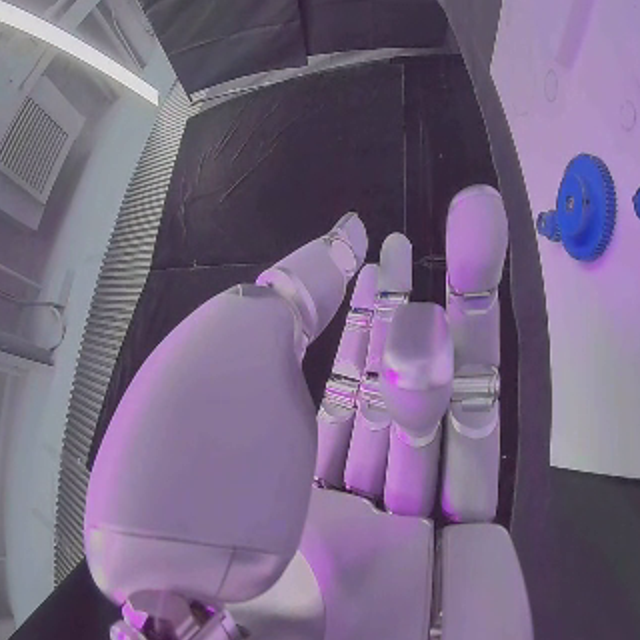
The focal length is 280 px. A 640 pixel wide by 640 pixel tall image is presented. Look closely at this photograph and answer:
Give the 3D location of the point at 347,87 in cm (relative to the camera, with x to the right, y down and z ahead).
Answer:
(12.9, -78.1, 98.8)

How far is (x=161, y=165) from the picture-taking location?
1.24m

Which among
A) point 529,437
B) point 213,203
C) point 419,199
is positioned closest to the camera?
point 529,437

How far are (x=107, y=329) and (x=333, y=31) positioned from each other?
1517 mm

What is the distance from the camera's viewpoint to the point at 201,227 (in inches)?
40.31

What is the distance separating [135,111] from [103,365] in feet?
4.99

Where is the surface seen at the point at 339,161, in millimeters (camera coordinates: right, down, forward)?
(73, -450, 903)

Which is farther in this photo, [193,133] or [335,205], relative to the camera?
[193,133]

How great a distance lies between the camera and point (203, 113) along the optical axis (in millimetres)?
1249

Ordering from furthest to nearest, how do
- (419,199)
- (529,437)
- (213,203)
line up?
(213,203) → (419,199) → (529,437)

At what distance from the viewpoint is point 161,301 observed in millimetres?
993

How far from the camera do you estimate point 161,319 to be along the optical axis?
0.97 meters

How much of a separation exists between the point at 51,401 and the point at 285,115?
5.954 feet

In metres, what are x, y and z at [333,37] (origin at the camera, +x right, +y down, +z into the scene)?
(0.082, -0.994, 0.957)

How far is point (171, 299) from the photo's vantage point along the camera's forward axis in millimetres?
980

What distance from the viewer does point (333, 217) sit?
2.816 ft

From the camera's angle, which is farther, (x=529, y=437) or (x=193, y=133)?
(x=193, y=133)

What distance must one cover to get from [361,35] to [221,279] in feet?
3.37

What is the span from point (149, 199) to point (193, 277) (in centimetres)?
59.8

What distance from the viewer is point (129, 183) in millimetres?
1302

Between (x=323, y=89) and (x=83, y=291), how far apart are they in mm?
1538

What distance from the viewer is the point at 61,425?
40.11 inches

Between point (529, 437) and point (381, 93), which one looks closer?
point (529, 437)
